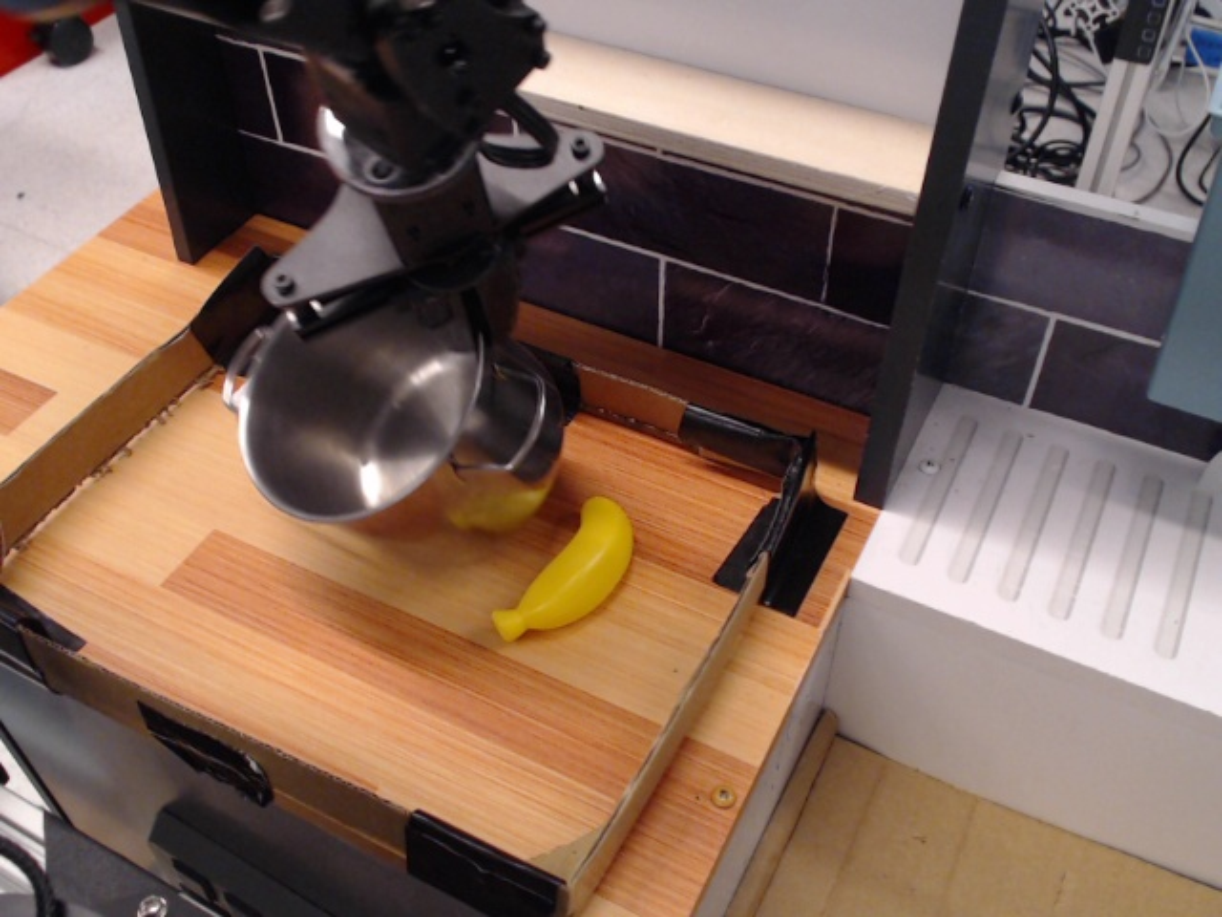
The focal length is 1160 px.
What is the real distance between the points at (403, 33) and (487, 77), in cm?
3.9
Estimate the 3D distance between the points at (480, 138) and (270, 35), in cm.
8.6
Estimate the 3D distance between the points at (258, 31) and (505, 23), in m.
0.07
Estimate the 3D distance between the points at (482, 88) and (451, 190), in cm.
3.0
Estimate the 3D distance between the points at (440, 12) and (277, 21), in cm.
4.0
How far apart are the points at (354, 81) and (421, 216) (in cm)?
5.8
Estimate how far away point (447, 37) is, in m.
0.23
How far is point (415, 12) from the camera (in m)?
0.22
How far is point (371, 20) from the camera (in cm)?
21.4
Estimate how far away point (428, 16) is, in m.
0.22
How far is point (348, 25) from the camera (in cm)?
21.2
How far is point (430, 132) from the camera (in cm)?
26.7
